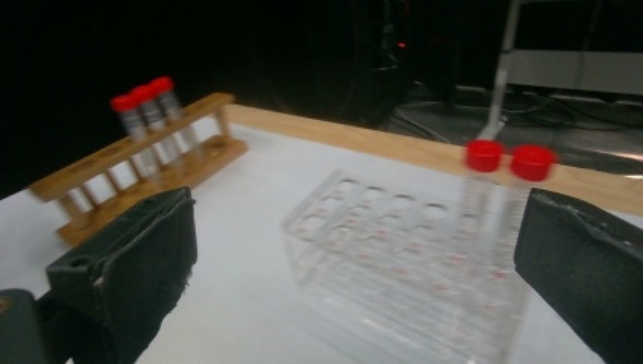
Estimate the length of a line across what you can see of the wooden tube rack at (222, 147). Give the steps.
True span: about 21.5 cm
Opposite edges: (63, 209), (228, 127)
Span in pixels = sqrt((228 - 63)^2 + (209 - 127)^2) = 184 px
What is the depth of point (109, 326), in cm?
5.7
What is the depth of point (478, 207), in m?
0.200
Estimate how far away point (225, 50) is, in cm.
149.9
